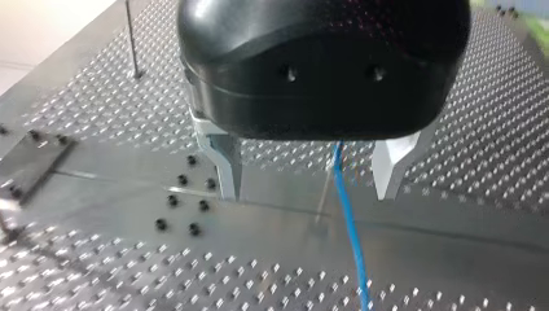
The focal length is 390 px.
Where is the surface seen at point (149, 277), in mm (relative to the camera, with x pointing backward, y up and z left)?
(-319, -92, 103)

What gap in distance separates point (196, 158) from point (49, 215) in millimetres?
148

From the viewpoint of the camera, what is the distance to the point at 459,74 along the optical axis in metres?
0.652

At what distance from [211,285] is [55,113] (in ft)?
0.992

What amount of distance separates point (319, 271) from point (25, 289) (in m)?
0.232

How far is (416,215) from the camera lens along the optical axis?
404 mm

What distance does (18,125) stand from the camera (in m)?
0.446

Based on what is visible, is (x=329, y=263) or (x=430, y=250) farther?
(x=430, y=250)

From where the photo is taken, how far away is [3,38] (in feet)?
5.550

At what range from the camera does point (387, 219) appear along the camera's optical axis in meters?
0.395

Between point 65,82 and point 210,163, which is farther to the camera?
point 65,82

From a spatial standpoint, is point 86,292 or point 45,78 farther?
point 45,78

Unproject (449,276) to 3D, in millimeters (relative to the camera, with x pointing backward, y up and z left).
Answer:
(-351, -100, -153)

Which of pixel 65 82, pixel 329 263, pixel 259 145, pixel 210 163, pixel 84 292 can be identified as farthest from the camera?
pixel 65 82

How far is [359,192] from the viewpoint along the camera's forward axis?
0.420 meters

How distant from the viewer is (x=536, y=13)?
0.932 meters

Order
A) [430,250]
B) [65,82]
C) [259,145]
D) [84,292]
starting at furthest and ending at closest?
[65,82], [259,145], [430,250], [84,292]

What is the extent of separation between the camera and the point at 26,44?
1.705 meters

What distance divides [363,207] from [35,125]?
37.6 cm

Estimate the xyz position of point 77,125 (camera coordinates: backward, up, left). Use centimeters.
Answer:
(-45.6, 4.5, 23.1)

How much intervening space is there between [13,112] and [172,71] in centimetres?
20.4

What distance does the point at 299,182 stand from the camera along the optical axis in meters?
0.424

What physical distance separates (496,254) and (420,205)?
3.23 inches
